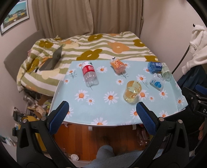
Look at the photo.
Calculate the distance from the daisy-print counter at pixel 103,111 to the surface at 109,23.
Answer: ~158.8 cm
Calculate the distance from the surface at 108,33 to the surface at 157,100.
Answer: ~156.7 cm
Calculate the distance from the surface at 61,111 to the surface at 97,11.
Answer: ~163.3 cm
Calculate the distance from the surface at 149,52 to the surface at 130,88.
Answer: ~85.8 cm
